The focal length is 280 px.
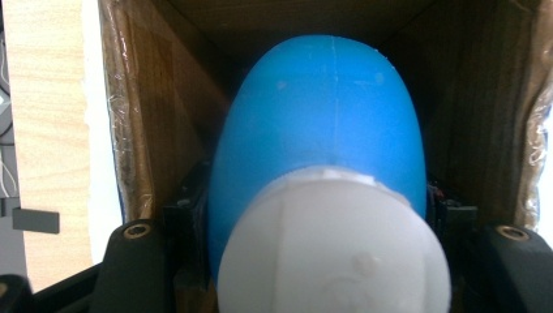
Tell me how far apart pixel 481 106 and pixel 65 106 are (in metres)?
0.294

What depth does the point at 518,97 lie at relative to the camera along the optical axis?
2.71 inches

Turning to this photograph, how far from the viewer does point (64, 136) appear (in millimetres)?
247

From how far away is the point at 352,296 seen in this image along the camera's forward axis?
0.049 m

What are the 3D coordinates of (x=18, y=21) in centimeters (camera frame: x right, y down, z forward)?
(-21.8, -11.5, 23.9)

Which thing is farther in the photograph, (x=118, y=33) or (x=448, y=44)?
(x=448, y=44)

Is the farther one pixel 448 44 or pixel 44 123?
pixel 44 123

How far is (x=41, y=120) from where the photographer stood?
0.247 meters

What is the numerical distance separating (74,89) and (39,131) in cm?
5.1

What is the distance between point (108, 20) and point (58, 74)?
237 millimetres

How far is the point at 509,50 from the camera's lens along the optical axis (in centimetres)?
7.1

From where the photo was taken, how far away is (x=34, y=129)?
0.248m

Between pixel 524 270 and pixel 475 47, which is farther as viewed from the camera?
pixel 475 47

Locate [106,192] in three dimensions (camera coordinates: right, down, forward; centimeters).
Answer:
(-14.4, 3.1, 23.8)

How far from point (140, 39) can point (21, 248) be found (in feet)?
1.054

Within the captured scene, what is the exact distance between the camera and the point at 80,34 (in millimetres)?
236

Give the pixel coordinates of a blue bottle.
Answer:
[326, 111]

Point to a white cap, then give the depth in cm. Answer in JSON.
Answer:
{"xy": [333, 257], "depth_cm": 5.1}

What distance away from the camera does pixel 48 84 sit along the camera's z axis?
0.243 meters
